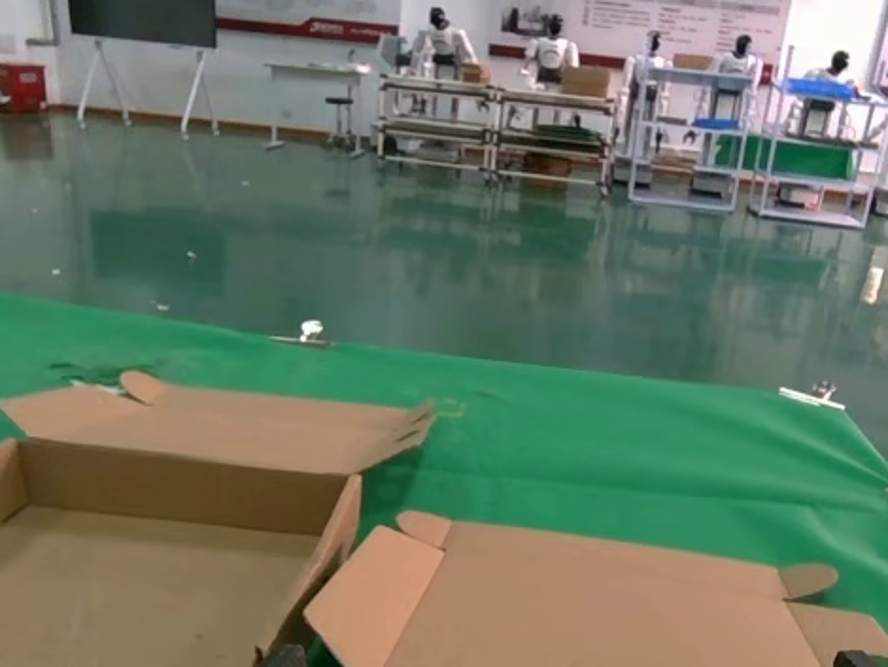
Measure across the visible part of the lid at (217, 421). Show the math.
Real size ≈ 31.3 cm
Edge pixels: (16, 398), (418, 444)
Size in the image = √((418 − 16)² + (444 − 398)²) = 405 px
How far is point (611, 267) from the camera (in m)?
4.502
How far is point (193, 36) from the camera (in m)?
6.075
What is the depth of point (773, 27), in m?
6.091
